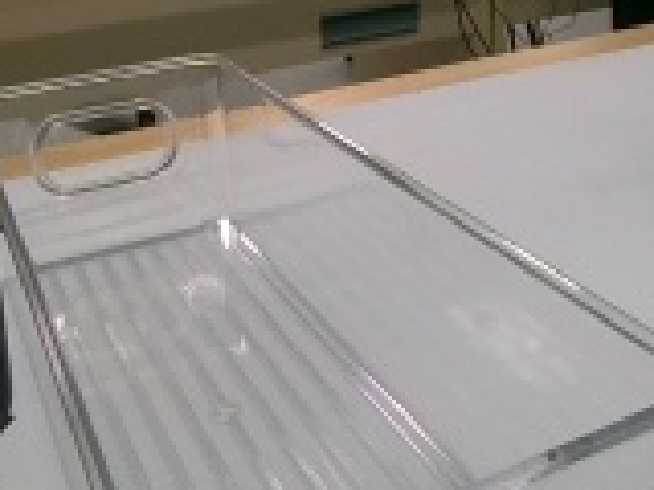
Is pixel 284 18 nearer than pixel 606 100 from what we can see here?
No

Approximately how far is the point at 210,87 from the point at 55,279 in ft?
0.314

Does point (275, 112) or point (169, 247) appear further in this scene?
point (169, 247)

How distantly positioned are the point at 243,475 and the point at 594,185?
0.228 meters

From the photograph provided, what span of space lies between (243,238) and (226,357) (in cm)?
8.3

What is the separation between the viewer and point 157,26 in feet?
4.928

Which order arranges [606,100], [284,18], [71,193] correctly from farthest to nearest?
1. [284,18]
2. [606,100]
3. [71,193]

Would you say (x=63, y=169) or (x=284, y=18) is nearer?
(x=63, y=169)

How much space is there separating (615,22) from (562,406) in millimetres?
1632

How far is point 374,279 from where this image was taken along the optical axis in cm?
26.1

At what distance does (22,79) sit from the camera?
56.60 inches

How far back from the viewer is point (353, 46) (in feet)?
5.544

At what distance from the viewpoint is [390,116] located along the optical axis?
49.5cm

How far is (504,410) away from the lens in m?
0.212

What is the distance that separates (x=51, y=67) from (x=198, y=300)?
1.237 m

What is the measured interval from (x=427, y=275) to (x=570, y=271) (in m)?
0.122

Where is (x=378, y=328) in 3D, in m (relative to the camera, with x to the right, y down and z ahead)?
(0.015, 0.025, 0.268)

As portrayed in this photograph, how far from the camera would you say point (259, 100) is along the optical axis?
0.306 meters

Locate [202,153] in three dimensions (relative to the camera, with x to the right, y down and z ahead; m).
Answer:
(-0.051, -0.038, 0.359)

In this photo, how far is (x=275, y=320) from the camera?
0.310m

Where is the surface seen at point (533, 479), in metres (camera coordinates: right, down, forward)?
(0.031, 0.035, 0.135)

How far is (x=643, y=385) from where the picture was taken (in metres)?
0.163

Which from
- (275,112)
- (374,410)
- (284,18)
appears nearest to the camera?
(374,410)
